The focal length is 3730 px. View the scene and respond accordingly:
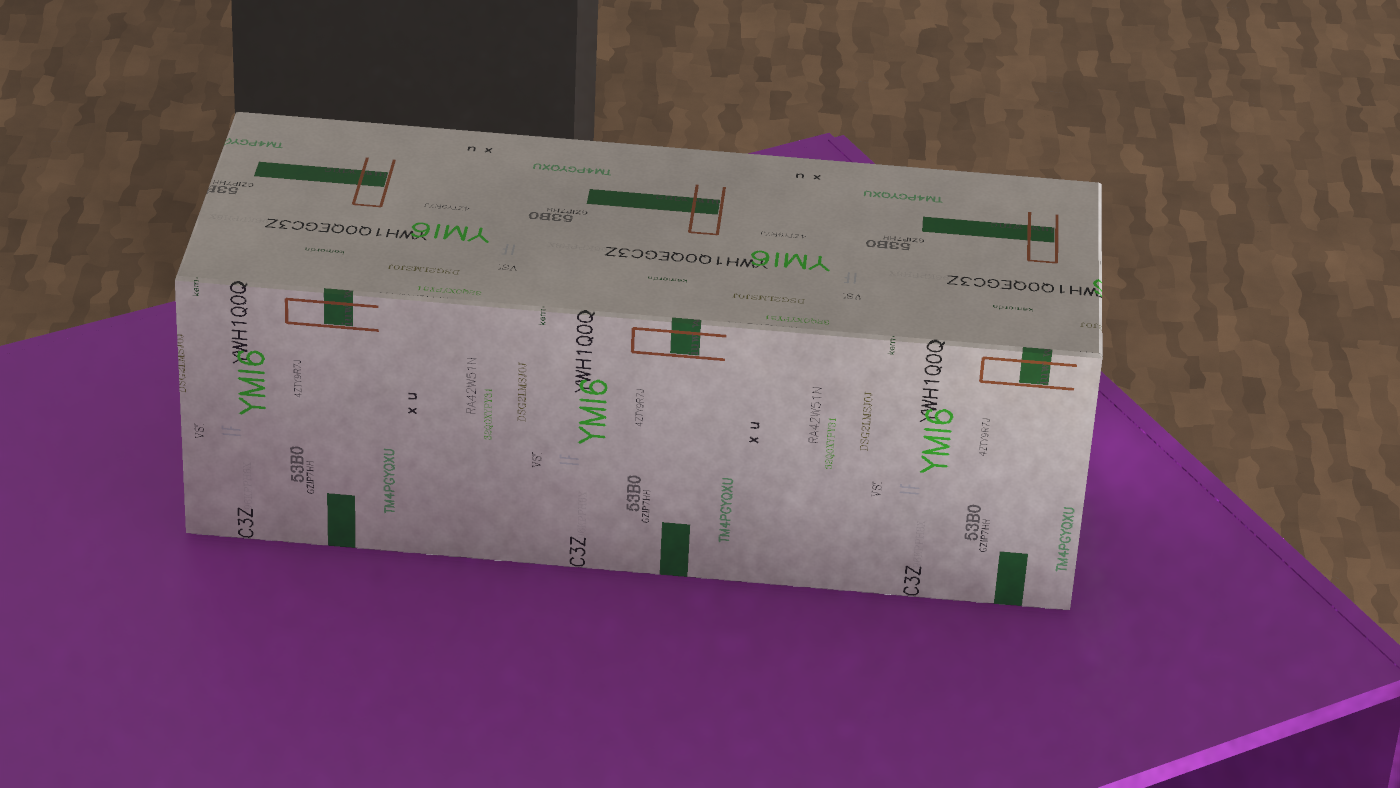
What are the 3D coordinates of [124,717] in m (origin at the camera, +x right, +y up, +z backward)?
(-0.128, -0.072, -0.828)

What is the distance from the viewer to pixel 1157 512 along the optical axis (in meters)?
0.907

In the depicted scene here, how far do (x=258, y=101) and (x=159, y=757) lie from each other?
1776mm

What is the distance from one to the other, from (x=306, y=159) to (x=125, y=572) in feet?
0.348

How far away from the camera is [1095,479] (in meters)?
0.917

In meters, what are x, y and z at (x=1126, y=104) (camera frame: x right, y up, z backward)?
(0.356, 0.242, -3.117)

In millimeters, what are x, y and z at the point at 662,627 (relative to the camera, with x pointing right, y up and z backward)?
(-9, -54, -862)

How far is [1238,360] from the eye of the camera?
2.814 metres

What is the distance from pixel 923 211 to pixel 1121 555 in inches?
3.77

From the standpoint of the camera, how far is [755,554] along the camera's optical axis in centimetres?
87.1

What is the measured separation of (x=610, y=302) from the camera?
33.07 inches

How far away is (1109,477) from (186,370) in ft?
0.750

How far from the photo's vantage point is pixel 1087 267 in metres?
0.860

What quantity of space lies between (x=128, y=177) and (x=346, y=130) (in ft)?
6.875

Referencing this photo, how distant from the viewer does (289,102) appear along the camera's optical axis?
8.403ft

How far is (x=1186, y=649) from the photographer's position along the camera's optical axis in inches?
34.02

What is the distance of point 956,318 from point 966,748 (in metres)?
0.096

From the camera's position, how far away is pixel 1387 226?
2.979 m
